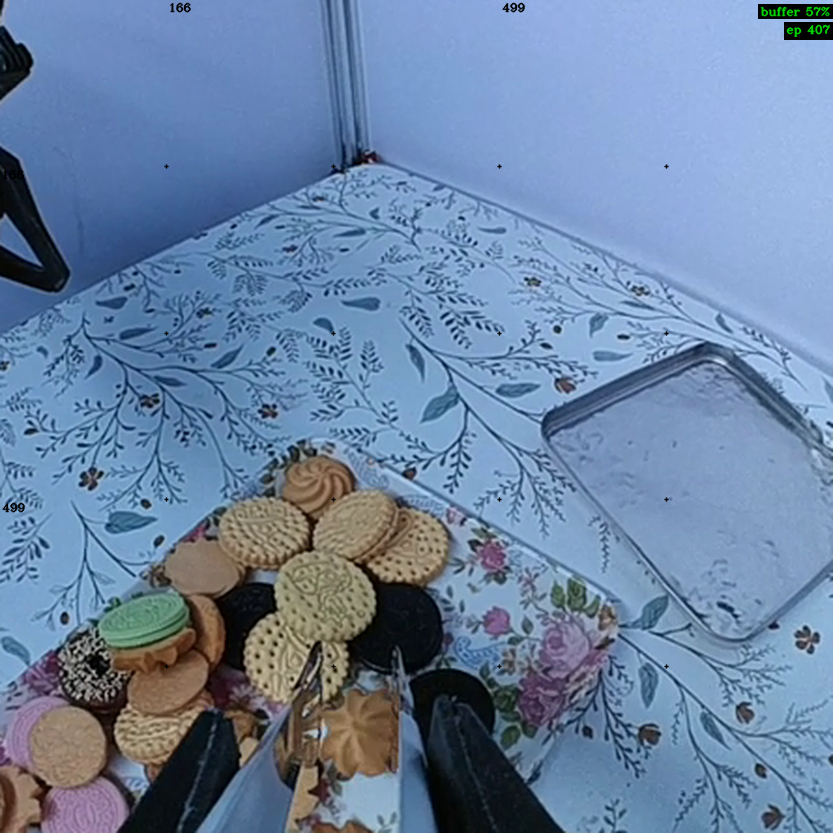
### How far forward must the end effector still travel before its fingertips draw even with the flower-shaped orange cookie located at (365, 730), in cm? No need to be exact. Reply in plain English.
Depth-wise, along the approach, the flower-shaped orange cookie located at (365, 730) lies in front of the fingers by 10 centimeters.

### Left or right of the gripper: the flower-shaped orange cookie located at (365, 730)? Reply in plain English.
The side of the gripper that the flower-shaped orange cookie located at (365, 730) is on is the right.

